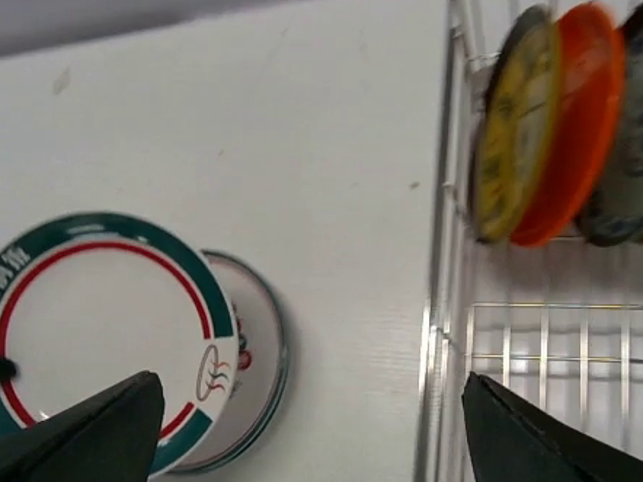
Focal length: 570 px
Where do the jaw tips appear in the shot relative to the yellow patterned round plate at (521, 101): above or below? below
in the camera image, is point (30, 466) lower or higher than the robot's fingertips lower
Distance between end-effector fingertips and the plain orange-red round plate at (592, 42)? 28.9 centimeters
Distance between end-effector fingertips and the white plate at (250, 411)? 33.8 centimeters
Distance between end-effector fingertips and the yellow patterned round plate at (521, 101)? 30.7 centimeters
